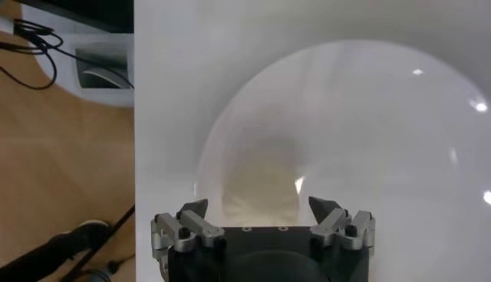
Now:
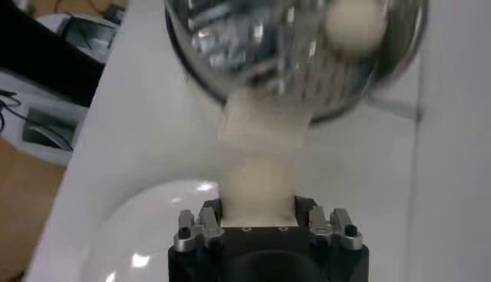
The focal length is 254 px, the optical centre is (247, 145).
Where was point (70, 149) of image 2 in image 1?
[131, 86]
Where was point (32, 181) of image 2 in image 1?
[108, 130]
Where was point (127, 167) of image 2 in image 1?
[216, 55]
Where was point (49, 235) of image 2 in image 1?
[144, 167]
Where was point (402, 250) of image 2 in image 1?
out of view
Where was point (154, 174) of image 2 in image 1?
[258, 57]
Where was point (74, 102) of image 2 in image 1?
[116, 29]
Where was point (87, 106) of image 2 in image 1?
[132, 31]
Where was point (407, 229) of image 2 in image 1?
out of view
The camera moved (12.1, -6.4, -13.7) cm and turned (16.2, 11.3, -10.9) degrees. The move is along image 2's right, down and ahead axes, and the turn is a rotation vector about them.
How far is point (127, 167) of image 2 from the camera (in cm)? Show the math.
Same point in image 1: (216, 55)
Lens distortion: small
Without the rotation = (216, 55) rotated by (-16.2, -11.3, 10.9) degrees = (178, 119)
Parallax in x = 178 - 127 = 51 px
Pixels from centre = 178 - 247 = -69 px
Depth = (focal length * move right - pixels from centre * move ahead) / parallax = (254 * 12.1 - (-69) * (-13.7)) / 51 = (3073.4 - 945.3) / 51 = 2128.1 / 51 = 41.7 cm
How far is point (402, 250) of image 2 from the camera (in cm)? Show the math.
Same point in image 1: out of view, so can't triangulate
Depth by eye ~ 44.7 cm
